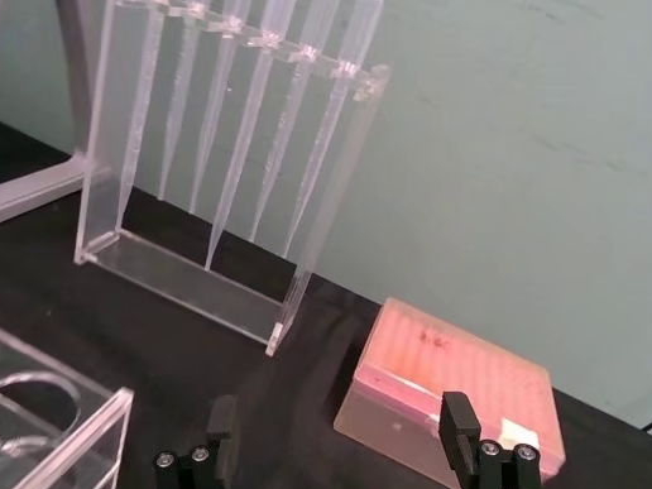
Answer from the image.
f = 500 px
Of the point at (x=257, y=264) and the point at (x=392, y=108), the camera is closer to the point at (x=257, y=264).
The distance between the lens and the point at (x=89, y=43) is 14.3 inches.
The scene depth at the point at (x=415, y=449) is 11.4 inches.
Relative to the camera, the point at (x=609, y=252) sits at a depth of 25.5 inches.
The z-distance from the camera to the point at (x=260, y=349) is 13.1 inches.
